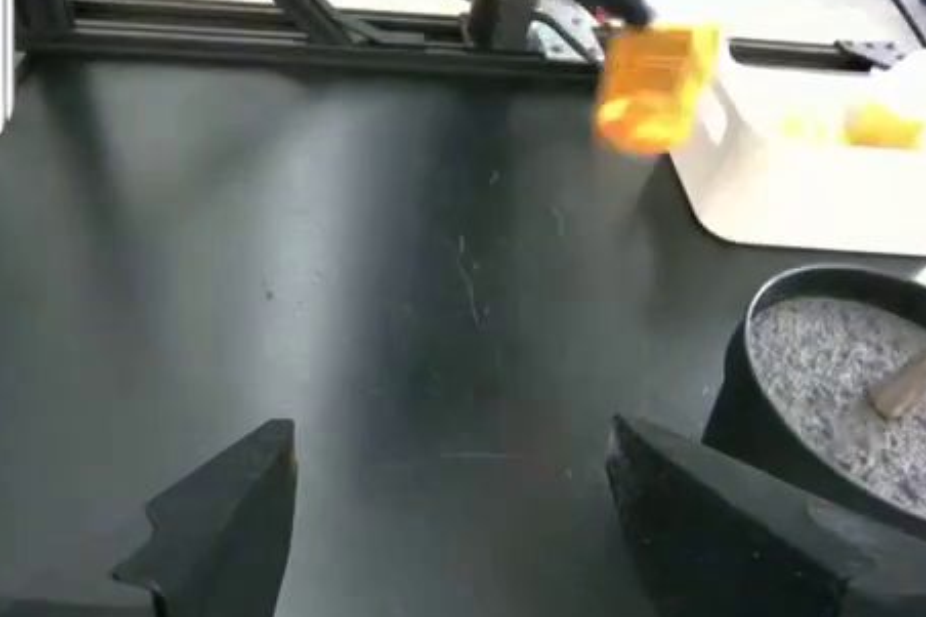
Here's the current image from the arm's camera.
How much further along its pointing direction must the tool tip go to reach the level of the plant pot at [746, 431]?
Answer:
0.123 meters
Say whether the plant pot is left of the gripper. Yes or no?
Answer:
No
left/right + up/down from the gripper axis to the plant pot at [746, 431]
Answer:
Right: 0.116 meters, down: 0.063 meters
